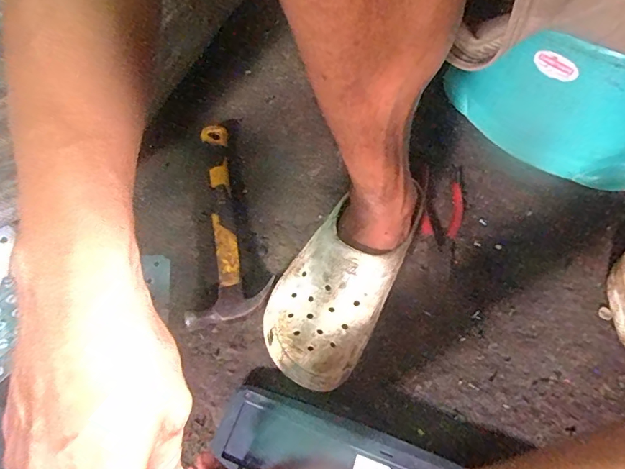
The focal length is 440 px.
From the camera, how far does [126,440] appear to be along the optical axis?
0.183 meters

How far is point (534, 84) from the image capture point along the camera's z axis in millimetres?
509

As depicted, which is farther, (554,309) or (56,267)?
(554,309)

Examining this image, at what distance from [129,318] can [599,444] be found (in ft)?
0.761

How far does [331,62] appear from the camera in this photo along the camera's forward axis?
0.251m

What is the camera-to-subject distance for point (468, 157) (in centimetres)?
58.8

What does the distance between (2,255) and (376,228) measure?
41.2cm

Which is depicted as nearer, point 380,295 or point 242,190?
point 380,295

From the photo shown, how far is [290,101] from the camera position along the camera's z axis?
0.646 meters

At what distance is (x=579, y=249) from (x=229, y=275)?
1.316 feet

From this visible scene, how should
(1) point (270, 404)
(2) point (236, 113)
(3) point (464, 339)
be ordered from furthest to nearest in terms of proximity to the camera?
(2) point (236, 113)
(3) point (464, 339)
(1) point (270, 404)

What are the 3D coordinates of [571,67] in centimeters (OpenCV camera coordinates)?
(27.2, -17.6, 47.5)

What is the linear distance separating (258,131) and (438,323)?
350 mm

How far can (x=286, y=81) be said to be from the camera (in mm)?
662

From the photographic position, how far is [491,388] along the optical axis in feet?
1.461

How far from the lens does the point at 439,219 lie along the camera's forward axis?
0.542 metres

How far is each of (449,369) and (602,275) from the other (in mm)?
207

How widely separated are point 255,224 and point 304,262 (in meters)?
0.107

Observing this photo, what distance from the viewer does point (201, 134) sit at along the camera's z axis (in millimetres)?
587

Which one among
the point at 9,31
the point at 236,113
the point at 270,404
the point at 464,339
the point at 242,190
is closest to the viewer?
the point at 9,31

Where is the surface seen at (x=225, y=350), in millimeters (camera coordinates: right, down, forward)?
(-91, 121, 455)

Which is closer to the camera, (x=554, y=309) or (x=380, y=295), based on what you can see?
(x=380, y=295)

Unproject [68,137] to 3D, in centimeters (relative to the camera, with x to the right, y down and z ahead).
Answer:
(-11.5, -4.6, 20.2)
